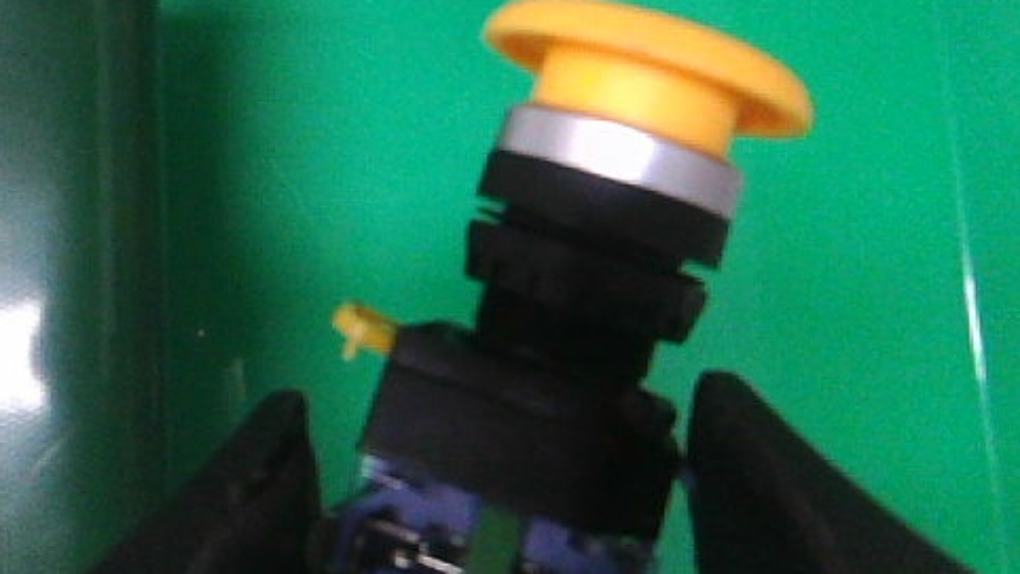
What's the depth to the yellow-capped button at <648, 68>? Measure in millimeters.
115 mm.
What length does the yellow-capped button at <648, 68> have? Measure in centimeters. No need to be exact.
4 cm.
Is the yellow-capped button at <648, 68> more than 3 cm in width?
No.
